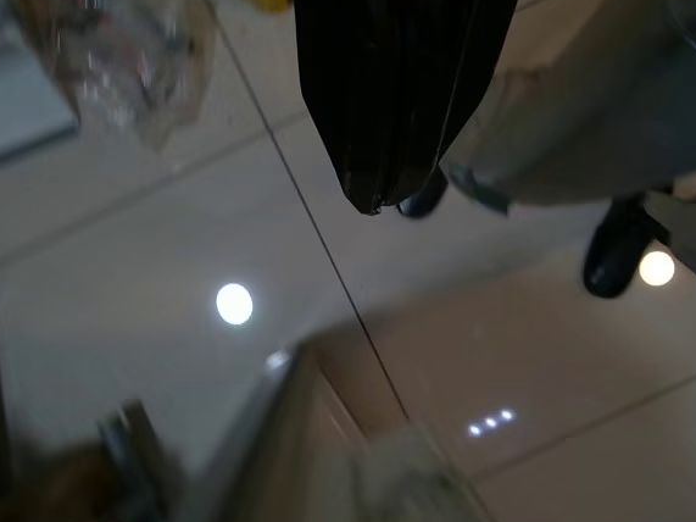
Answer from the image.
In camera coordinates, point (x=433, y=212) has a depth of 67.3 centimetres.
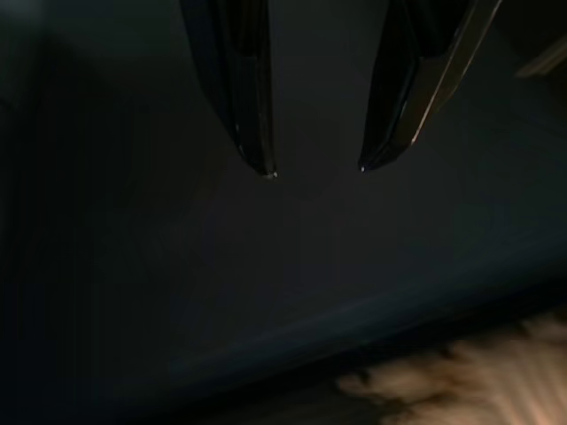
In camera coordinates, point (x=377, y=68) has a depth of 9.1 centimetres.
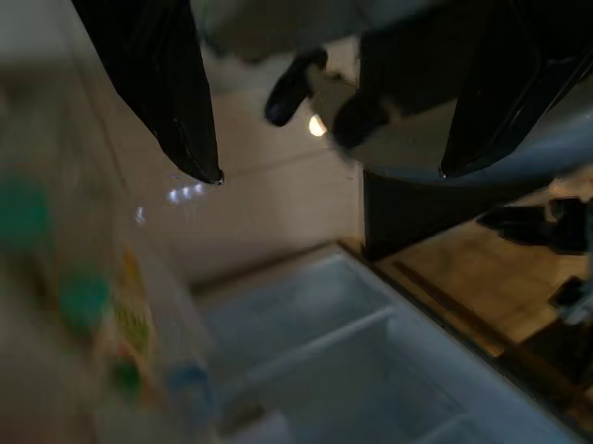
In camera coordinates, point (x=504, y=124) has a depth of 8.1 centimetres.
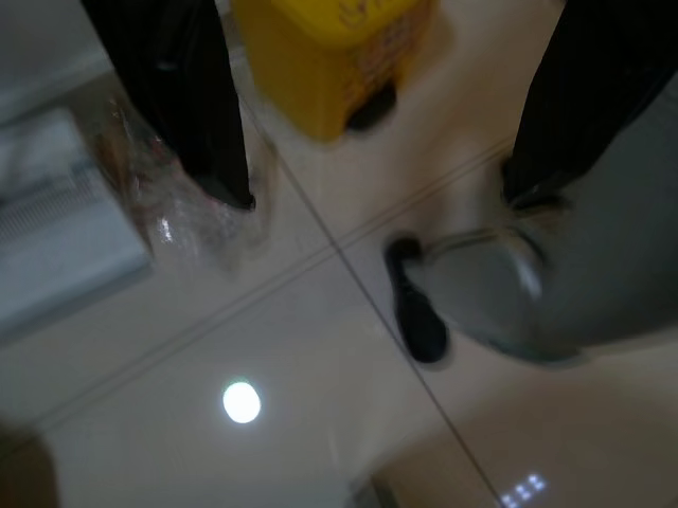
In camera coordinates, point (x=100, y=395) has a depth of 54.9 centimetres.
